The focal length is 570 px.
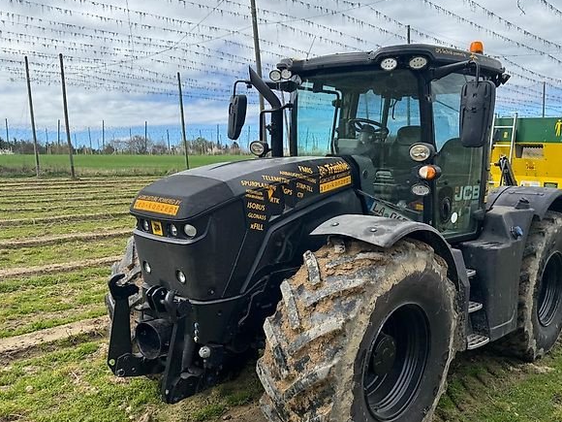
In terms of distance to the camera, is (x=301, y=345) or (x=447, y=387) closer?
(x=301, y=345)

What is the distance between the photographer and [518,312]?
4864mm

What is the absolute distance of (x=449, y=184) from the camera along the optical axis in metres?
4.58

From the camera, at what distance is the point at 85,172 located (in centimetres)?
3281

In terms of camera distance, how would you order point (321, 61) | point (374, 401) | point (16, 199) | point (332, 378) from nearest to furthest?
1. point (332, 378)
2. point (374, 401)
3. point (321, 61)
4. point (16, 199)

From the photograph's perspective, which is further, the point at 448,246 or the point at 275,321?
the point at 448,246

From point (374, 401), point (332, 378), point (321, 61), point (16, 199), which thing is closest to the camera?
point (332, 378)

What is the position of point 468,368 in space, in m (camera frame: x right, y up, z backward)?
(1.65, -1.38, -4.94)

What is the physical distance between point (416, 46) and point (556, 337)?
3.27 meters

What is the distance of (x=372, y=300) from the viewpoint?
3.11 m

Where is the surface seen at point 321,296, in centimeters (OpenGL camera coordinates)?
(22, -46, -305)

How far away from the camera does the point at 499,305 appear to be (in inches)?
178

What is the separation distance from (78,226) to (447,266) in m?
10.8

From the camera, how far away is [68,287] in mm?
7858

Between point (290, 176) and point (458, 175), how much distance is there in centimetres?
166

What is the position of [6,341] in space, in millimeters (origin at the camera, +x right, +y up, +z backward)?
(-2670, -1278, -5736)

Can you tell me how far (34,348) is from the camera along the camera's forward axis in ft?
18.2

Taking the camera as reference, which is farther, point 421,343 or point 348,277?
point 421,343

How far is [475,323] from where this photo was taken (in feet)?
14.6

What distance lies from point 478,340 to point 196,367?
7.01 feet

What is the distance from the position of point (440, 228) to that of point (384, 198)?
0.57 metres

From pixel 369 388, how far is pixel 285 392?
0.80 meters

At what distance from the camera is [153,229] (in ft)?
12.1
